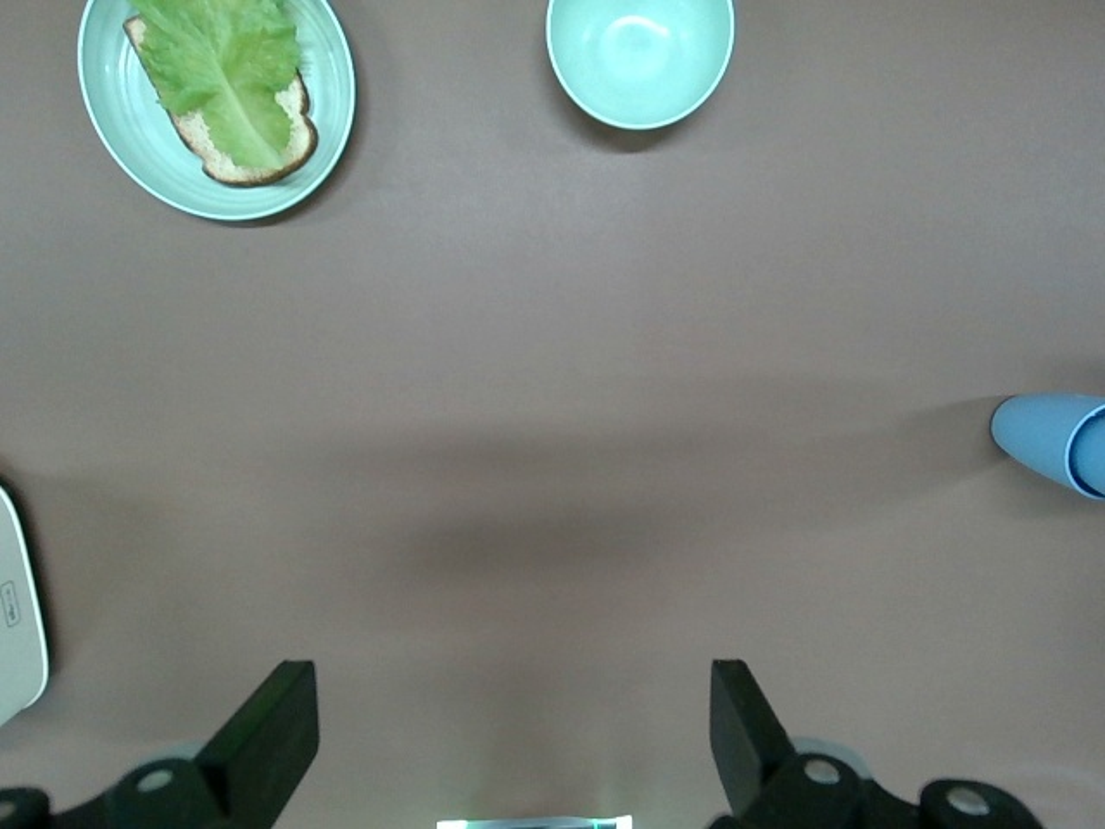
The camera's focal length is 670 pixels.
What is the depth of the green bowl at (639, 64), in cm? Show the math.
Physical span ≈ 12.9 cm
Edges: (553, 64), (727, 64)
Apparent span = 727 − 553 = 174 px
Depth = focal length × physical span / apparent span = 670 × 12.9 / 174 = 49.7 cm
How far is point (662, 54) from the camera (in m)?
0.521
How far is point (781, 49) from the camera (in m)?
0.533
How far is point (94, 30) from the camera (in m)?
0.494
